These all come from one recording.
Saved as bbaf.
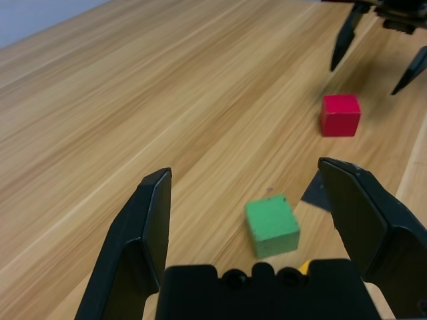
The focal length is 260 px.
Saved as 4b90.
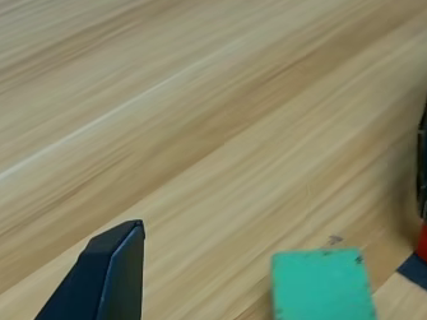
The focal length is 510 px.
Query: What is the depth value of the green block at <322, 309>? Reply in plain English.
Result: Depth: 20.0 cm.
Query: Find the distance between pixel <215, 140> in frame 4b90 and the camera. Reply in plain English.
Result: Approximately 33.3 cm.
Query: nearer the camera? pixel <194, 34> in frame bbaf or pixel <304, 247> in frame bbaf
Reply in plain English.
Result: The nearer one is pixel <304, 247> in frame bbaf.
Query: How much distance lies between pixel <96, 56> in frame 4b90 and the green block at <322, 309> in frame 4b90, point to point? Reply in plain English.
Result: About 28.5 cm apart.
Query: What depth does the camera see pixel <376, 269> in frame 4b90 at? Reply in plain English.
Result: I'd estimate 25.3 cm.
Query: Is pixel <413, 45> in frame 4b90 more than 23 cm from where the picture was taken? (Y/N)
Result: Y
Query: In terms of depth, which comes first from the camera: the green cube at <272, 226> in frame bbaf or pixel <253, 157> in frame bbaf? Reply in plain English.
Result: The green cube at <272, 226> in frame bbaf, it seems.
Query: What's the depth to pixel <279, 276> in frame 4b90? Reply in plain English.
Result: The camera is 21.2 cm from pixel <279, 276> in frame 4b90.
